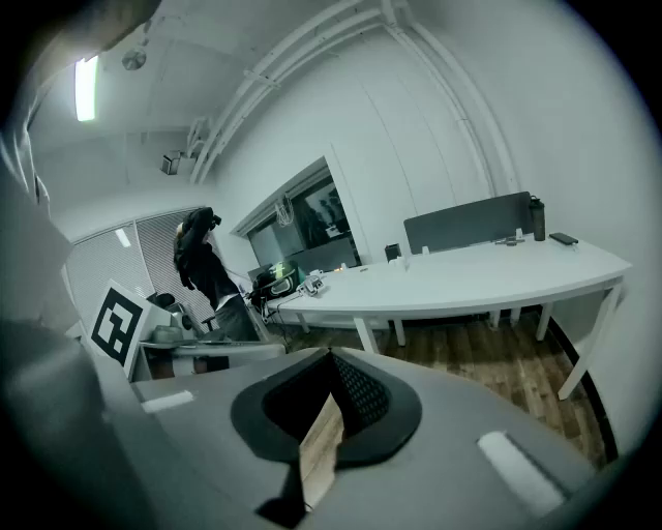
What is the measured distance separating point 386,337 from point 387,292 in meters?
0.848

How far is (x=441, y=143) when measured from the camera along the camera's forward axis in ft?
2.542

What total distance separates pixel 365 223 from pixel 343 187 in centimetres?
38.0

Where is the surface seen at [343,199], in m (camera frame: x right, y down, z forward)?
(0.120, -0.605, 1.375)

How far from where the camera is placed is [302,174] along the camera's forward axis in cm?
156.4

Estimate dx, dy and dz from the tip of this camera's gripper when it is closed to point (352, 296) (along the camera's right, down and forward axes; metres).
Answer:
(0.105, 0.095, 0.602)

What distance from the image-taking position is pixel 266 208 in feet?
7.165

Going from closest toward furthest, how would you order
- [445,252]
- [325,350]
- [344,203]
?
[325,350] → [445,252] → [344,203]

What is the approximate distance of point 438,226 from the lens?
819 millimetres

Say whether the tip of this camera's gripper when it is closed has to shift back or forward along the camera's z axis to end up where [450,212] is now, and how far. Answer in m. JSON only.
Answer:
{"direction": "forward", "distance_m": 0.640}

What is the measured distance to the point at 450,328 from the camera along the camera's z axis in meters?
1.010

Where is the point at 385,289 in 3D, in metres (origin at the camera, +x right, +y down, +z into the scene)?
(0.236, 0.107, 0.652)

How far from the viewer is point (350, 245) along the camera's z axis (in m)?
1.301

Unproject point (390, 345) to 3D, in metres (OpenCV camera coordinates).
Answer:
(0.484, 0.656, 1.144)

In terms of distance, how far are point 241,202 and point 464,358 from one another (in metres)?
3.429

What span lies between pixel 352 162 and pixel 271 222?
1.555 metres

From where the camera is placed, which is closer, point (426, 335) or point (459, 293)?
point (459, 293)

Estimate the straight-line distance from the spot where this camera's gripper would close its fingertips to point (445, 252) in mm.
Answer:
944

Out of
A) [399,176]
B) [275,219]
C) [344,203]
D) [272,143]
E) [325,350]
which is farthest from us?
[275,219]

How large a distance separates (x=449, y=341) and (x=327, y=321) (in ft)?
3.939

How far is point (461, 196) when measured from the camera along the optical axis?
0.838 meters

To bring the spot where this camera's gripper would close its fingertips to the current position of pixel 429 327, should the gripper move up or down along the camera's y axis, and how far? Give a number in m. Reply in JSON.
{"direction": "down", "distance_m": 0.476}

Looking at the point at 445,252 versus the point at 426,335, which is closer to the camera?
the point at 445,252

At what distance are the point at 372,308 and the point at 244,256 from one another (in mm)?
2452

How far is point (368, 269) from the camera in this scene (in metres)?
0.994

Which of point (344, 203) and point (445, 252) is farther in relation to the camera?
point (344, 203)

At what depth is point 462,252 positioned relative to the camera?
0.671 metres
